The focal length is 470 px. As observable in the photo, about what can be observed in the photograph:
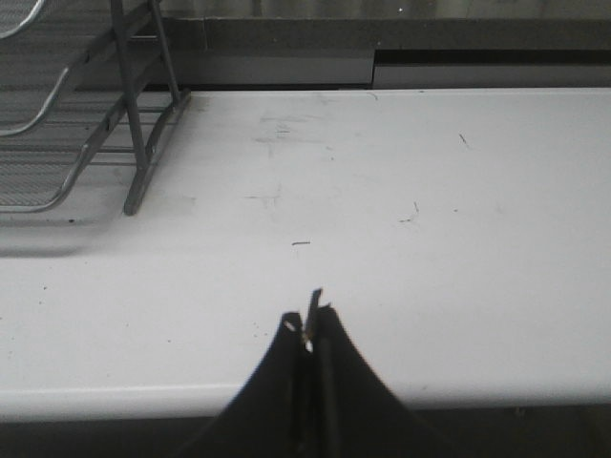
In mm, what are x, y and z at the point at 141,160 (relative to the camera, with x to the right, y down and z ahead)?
(-154, -55, 452)

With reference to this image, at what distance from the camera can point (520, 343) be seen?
305mm

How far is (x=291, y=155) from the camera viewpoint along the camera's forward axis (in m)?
0.516

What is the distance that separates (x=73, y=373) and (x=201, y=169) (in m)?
0.252

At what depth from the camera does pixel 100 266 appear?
36.3 centimetres

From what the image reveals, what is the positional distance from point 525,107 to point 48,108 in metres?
0.558

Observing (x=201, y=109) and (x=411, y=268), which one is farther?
(x=201, y=109)

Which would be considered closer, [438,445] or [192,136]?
[438,445]

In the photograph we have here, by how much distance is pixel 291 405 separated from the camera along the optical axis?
75 millimetres

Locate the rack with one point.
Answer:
(57, 125)

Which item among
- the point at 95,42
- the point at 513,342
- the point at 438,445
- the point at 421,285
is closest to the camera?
the point at 438,445

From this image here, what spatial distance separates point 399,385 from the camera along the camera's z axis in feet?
0.917

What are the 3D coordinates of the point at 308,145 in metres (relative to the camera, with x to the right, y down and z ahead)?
(0.007, -0.083, 0.535)

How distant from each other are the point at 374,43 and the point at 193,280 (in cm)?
42.6

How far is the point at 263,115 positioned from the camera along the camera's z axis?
598 mm

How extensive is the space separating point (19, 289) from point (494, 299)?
1.119ft

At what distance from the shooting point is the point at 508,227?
1.339 ft

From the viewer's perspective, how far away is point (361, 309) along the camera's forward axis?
32.9 centimetres
